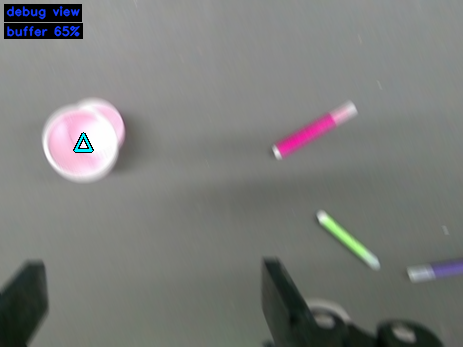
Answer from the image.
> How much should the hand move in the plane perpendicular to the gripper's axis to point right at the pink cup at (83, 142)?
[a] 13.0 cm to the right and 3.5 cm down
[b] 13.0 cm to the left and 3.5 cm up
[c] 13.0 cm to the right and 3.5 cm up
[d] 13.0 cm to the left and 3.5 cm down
[b]
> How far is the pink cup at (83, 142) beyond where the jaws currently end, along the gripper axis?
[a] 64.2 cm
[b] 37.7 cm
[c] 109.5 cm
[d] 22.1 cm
[b]
